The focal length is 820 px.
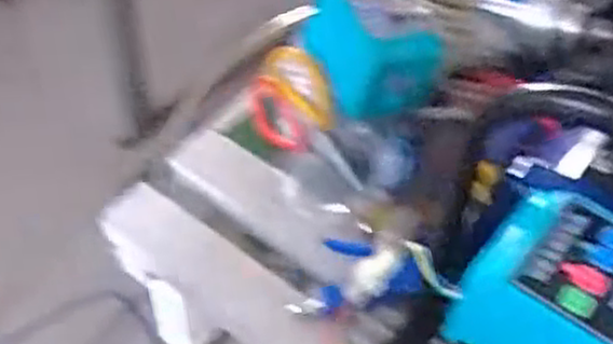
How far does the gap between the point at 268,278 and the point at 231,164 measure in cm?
14.6

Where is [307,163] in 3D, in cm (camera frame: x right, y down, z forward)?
(0.0, -0.9, 85.6)

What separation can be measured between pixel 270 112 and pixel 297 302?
0.769ft

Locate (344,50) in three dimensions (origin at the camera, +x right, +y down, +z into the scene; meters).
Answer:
(0.039, -0.124, 0.845)

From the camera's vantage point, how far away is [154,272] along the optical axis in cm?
84.8

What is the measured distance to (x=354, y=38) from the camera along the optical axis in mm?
832

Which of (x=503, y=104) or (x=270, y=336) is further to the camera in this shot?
(x=270, y=336)

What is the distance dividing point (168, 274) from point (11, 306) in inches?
35.54

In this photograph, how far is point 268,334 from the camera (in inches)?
29.75

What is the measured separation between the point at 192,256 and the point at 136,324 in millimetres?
752

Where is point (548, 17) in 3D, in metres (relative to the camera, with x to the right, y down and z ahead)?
(0.245, -0.156, 0.851)

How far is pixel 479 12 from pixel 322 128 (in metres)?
0.23

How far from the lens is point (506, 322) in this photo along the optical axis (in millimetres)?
524

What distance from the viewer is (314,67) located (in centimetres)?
88.1

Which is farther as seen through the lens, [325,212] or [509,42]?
[509,42]

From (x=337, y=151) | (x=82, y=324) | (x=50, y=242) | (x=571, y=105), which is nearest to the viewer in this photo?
(x=571, y=105)

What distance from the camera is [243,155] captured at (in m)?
0.88

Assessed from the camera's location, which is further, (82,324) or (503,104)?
(82,324)

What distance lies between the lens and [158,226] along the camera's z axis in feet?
2.76

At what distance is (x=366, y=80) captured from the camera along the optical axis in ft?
2.75

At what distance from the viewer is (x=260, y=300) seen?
2.520 ft

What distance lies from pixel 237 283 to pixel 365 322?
0.13 m

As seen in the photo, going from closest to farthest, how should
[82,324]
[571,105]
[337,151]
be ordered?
[571,105] → [337,151] → [82,324]
